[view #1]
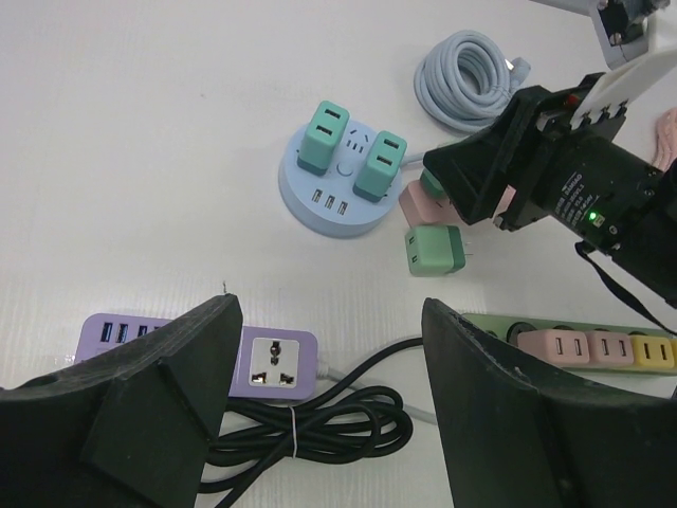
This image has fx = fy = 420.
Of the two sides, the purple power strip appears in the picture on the left.
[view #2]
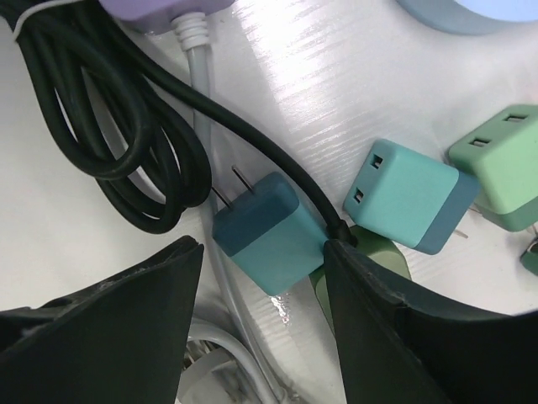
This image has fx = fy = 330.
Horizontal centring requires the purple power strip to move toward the right.
